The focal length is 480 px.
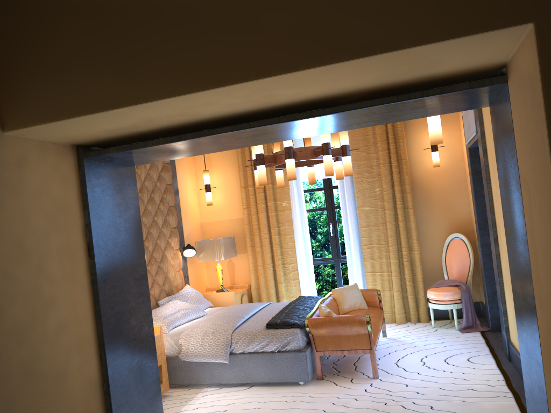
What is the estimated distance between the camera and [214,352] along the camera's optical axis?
463 centimetres

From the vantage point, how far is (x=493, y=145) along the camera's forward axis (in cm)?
417

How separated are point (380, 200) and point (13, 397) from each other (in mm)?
5103

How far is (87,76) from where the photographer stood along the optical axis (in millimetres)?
2317

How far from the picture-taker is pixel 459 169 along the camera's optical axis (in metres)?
6.35

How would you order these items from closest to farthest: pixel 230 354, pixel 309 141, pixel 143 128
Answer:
pixel 143 128 → pixel 230 354 → pixel 309 141

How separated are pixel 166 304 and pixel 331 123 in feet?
12.1

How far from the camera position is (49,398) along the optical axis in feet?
8.38

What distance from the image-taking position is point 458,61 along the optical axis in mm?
2154

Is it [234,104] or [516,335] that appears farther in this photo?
[516,335]

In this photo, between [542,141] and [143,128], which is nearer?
[542,141]

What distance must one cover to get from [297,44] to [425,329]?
4.84 m

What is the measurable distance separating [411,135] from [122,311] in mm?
4723

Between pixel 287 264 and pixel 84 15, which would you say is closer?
pixel 84 15

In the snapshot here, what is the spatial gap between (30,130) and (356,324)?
10.4ft

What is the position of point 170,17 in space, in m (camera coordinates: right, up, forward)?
(-0.48, 0.91, 2.19)

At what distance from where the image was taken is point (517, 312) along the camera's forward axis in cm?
277

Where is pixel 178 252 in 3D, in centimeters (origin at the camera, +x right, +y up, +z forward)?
(-131, -48, 642)

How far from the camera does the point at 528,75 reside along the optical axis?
194 centimetres

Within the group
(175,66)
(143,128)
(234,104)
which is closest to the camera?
(175,66)

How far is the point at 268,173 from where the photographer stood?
22.5ft

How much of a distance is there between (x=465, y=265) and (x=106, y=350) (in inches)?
183

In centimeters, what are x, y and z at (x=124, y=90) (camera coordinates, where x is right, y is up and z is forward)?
(-72, 60, 226)
